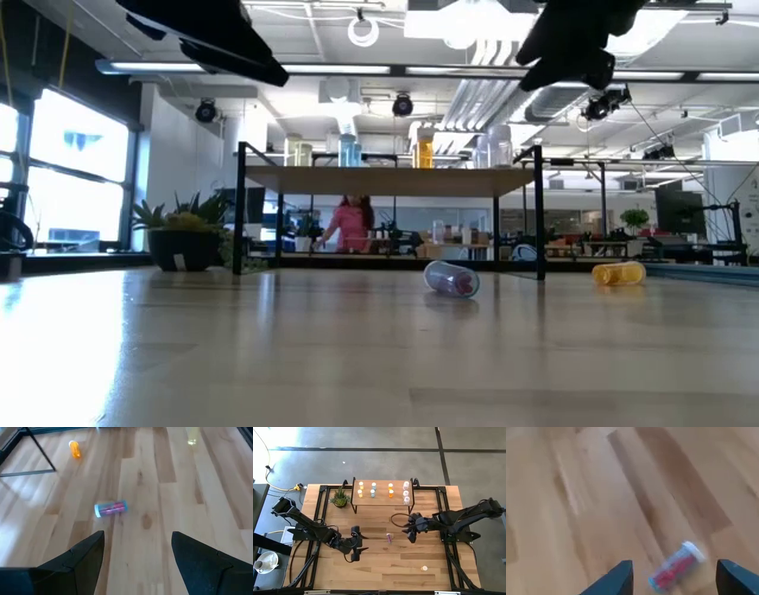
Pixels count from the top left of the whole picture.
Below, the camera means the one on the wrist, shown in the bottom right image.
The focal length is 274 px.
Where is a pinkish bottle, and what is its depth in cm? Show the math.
Location: (675, 567)
Edge pixels: (653, 588), (697, 548)
Size in the image = sqrt((697 - 653)**2 + (588 - 548)**2) = 59 px
Real size ~ 6.5 cm
Depth = focal length * real size / size in the image = 274 * 6.5 / 59 = 30.2 cm
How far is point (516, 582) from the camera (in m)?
0.356
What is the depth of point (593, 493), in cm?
38.6
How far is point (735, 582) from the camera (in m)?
0.087
